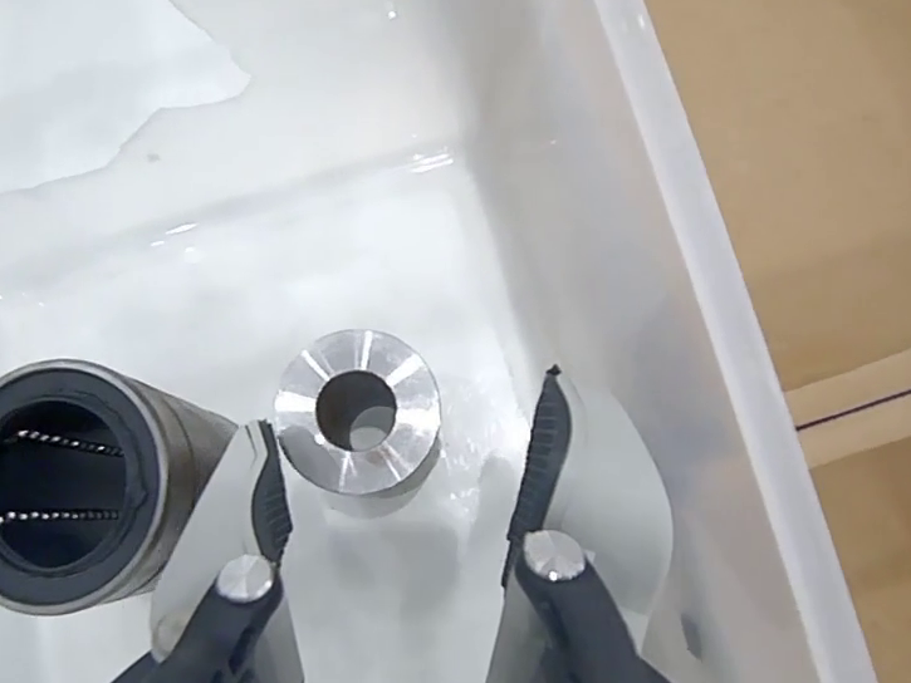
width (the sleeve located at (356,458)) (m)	0.038
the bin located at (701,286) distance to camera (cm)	8.7
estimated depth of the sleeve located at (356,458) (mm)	134
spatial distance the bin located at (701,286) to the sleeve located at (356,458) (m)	0.078
